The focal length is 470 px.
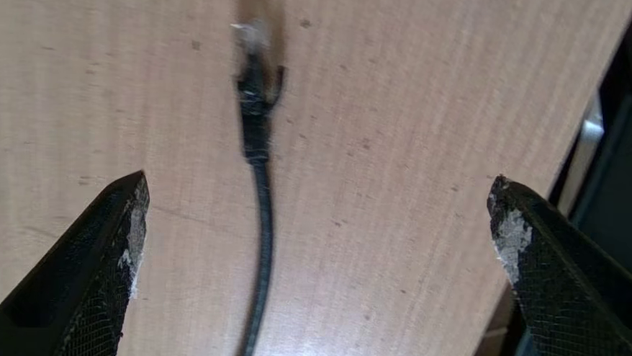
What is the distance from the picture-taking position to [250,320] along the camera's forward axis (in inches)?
7.75

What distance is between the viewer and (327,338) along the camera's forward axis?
20.3cm

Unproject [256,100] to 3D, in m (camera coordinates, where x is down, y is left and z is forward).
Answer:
(-0.026, 0.021, 0.161)

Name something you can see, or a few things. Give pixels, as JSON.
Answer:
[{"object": "ethernet cable", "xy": [258, 181]}]

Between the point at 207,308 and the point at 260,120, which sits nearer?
the point at 260,120

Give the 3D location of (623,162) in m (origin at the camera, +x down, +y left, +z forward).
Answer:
(-0.006, -0.133, 0.213)

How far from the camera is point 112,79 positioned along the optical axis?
0.535 feet

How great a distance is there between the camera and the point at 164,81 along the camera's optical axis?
16.4 centimetres

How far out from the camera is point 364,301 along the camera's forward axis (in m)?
0.196

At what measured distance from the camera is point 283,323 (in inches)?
7.83

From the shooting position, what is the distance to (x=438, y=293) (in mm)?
198

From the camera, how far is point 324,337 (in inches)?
7.99

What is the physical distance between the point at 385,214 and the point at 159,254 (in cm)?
9.3

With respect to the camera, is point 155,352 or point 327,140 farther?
point 155,352

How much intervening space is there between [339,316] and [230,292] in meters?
0.048

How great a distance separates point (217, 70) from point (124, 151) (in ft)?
0.157

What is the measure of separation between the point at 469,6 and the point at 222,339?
0.162 m
